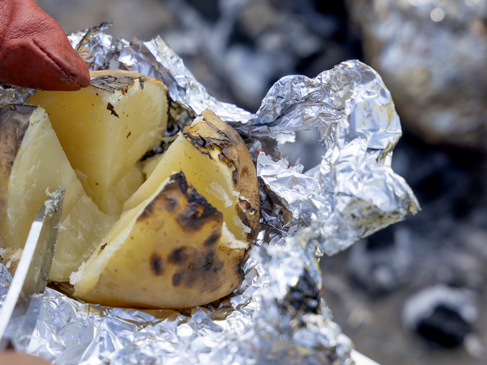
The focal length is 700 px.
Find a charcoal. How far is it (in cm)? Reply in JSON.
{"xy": [441, 315], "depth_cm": 34.9}
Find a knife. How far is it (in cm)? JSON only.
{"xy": [29, 270], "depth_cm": 19.7}
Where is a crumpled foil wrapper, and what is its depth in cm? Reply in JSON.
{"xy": [141, 342], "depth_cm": 20.8}
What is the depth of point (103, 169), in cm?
23.7
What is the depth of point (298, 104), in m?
0.245
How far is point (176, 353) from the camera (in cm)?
20.0
